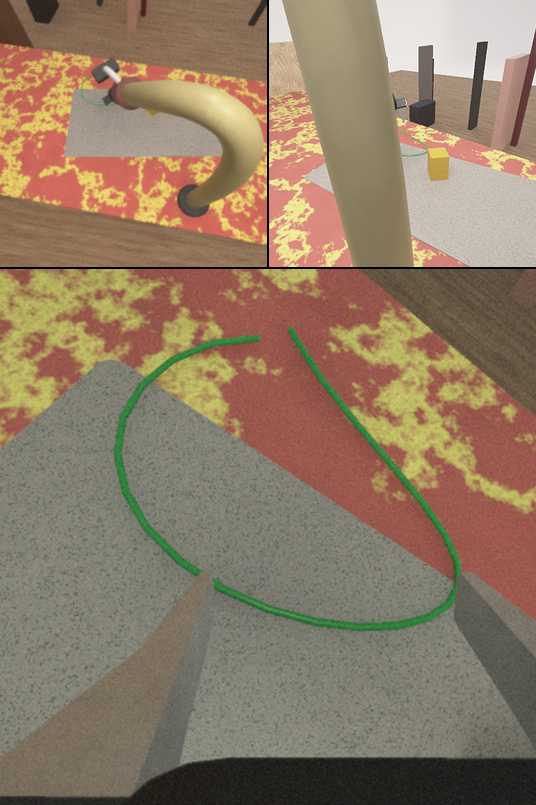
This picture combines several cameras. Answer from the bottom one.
Please report the distance between the lens and the spot at [520, 289]. [cm]

156.4cm

Which object has the greater depth, the spot at [420, 602] or the spot at [311, 346]?

the spot at [311, 346]

From this vantage point, how far off is the spot at [215, 631]? [cm]

25.8cm

Can you measure the spot at [64, 400] to the spot at [311, 346]? [cm]

14.9cm

How far into the scene is the spot at [337, 397], counting from the camera? [cm]

32.2cm

Checking: how far is the spot at [164, 424] from the spot at [337, 397]? [cm]

10.0cm

depth from camera for the spot at [164, 424]
[cm]

29.8cm

